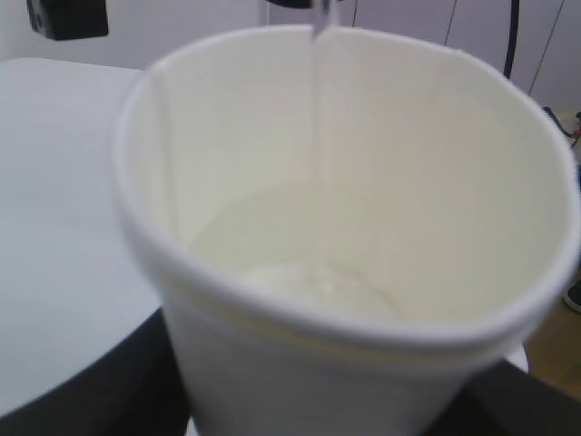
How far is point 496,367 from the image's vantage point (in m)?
0.080

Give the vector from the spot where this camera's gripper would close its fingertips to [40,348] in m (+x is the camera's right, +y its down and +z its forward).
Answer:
(-0.131, 0.043, 0.112)

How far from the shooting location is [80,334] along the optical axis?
0.245 meters

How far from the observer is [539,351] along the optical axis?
1.115m

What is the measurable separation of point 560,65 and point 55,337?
199.7 centimetres

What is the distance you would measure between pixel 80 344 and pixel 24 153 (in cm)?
23.7

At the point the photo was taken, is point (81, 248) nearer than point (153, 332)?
No

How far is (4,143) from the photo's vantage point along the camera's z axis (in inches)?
16.27

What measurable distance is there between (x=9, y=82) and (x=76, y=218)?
0.311 m

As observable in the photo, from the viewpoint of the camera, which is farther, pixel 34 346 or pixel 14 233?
pixel 14 233

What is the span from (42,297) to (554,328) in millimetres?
1268

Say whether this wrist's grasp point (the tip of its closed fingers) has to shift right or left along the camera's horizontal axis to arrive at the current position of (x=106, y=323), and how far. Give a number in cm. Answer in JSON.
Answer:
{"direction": "left", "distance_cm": 10.6}

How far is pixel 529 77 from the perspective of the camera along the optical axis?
179.1 centimetres

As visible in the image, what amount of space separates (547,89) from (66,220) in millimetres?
1957

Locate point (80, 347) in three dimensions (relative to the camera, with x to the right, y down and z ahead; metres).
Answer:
(-0.111, 0.076, 0.238)

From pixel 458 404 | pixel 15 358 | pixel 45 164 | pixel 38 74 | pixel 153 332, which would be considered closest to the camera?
pixel 458 404

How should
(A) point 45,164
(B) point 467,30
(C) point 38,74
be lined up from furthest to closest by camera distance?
1. (B) point 467,30
2. (C) point 38,74
3. (A) point 45,164

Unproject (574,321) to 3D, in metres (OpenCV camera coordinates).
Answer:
(0.757, 0.315, 1.203)

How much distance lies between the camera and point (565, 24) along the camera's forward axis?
5.429 ft

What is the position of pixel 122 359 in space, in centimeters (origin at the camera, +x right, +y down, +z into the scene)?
(-3.1, 2.9, 8.3)

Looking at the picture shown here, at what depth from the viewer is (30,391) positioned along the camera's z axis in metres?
0.213

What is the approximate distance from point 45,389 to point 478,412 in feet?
0.704

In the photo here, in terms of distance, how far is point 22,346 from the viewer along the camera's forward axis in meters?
0.232

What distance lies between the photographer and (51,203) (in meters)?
0.343

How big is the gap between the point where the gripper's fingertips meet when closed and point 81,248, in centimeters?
23.2

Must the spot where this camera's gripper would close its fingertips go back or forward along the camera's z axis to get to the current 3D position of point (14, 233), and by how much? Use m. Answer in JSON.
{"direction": "forward", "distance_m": 0.190}

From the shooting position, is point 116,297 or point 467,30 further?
point 467,30
